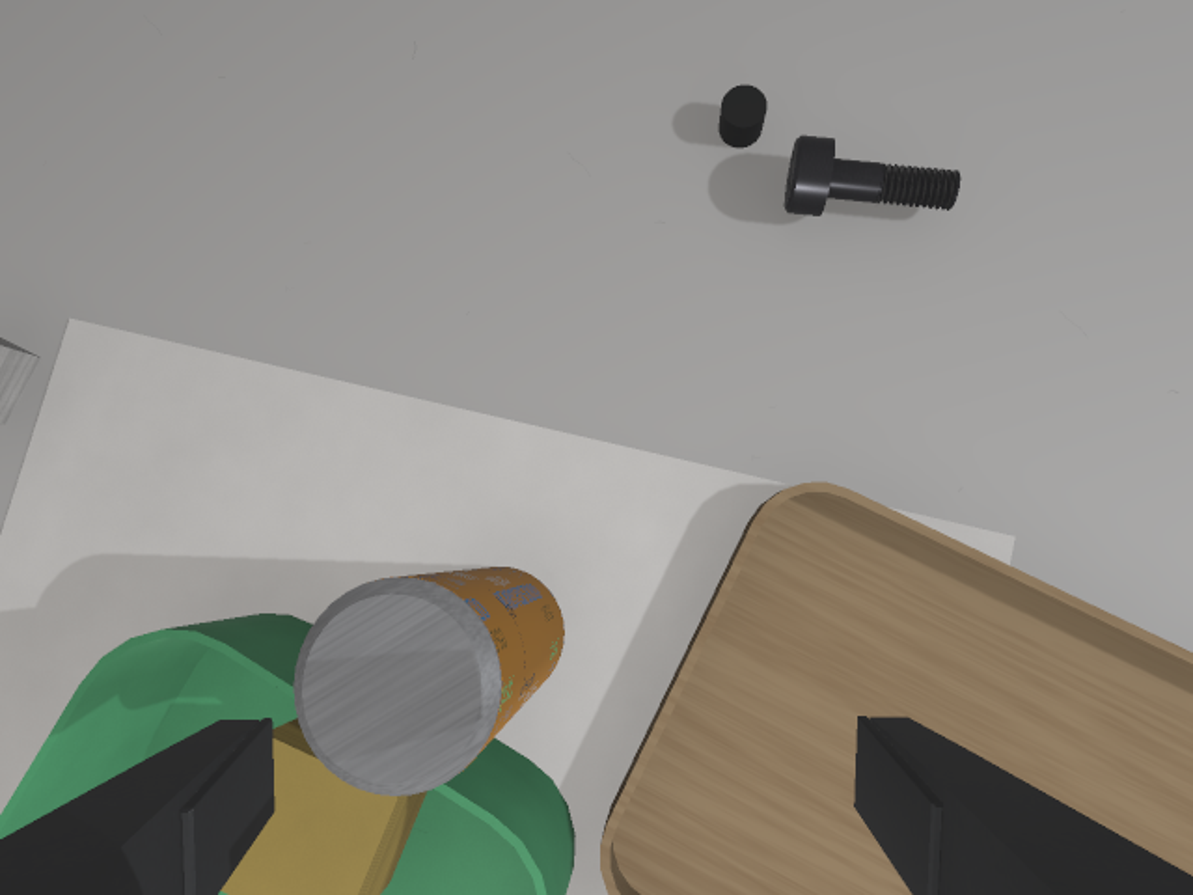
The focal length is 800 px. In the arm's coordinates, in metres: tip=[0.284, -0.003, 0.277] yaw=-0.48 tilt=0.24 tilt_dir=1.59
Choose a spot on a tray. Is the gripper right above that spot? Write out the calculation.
Tray: pixel (886, 646)
Where the gripper would land: (627, 631)
Error right in the image ~ 0.101 m
Error up in the image ~ -0.004 m
Image right, in the arm's axes = (cos(yaw), sin(yaw)) = (cos(-0.48), sin(-0.48)) = (0.887, -0.462)
Image up, in the arm's axes = (-sin(yaw), cos(yaw)) = (0.462, 0.887)
Move = error right * image right + error up * image up = 0.101 * (0.887, -0.462) + (-0.004) * (0.462, 0.887) = (0.088, -0.050) m
New position = tip + move = (0.284, -0.003) + (0.088, -0.050) = (0.372, -0.053) m
Distance to move = sqrt(0.088**2 + (-0.050)**2) = 0.101 m
Lined up (within 0.02 m)? 0.101 >= 0.02, so no
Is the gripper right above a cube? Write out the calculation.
Cube: pixel (323, 830)
Where the gripper would land: (627, 631)
Error right in the image ~ -0.100 m
Error up in the image ~ -0.061 m
Image right, in the arm's axes = (cos(yaw), sin(yaw)) = (cos(-0.48), sin(-0.48)) = (0.887, -0.462)
Image up, in the arm's axes = (-sin(yaw), cos(yaw)) = (0.462, 0.887)
Move = error right * image right + error up * image up = -0.100 * (0.887, -0.462) + (-0.061) * (0.462, 0.887) = (-0.117, -0.008) m
New position = tip + move = (0.284, -0.003) + (-0.117, -0.008) = (0.167, -0.011) m
Distance to move = sqrt((-0.117)**2 + (-0.008)**2) = 0.117 m
Lined up (within 0.02 m)? 0.117 >= 0.02, so no
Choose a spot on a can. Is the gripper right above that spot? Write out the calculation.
Can: pixel (422, 674)
Where the gripper would land: (627, 631)
Error right in the image ~ -0.043 m
Error up in the image ~ 0.003 m
Image right, in the arm's axes = (cos(yaw), sin(yaw)) = (cos(-0.48), sin(-0.48)) = (0.887, -0.462)
Image up, in the arm's axes = (-sin(yaw), cos(yaw)) = (0.462, 0.887)
Move = error right * image right + error up * image up = -0.043 * (0.887, -0.462) + 0.003 * (0.462, 0.887) = (-0.037, 0.023) m
New position = tip + move = (0.284, -0.003) + (-0.037, 0.023) = (0.247, 0.020) m
Distance to move = sqrt((-0.037)**2 + 0.023**2) = 0.044 m
Lined up (within 0.02 m)? 0.044 >= 0.02, so no
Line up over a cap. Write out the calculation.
Cap: pixel (742, 116)
Where the gripper would land: (627, 631)
Error right in the image ~ 0.048 m
Error up in the image ~ 0.210 m
Image right, in the arm's axes = (cos(yaw), sin(yaw)) = (cos(-0.48), sin(-0.48)) = (0.887, -0.462)
Image up, in the arm's axes = (-sin(yaw), cos(yaw)) = (0.462, 0.887)
Move = error right * image right + error up * image up = 0.048 * (0.887, -0.462) + 0.210 * (0.462, 0.887) = (0.140, 0.164) m
New position = tip + move = (0.284, -0.003) + (0.140, 0.164) = (0.424, 0.161) m
Distance to move = sqrt(0.140**2 + 0.164**2) = 0.216 m
Lined up before moving (within 0.02 m)? 0.216 >= 0.02, so no
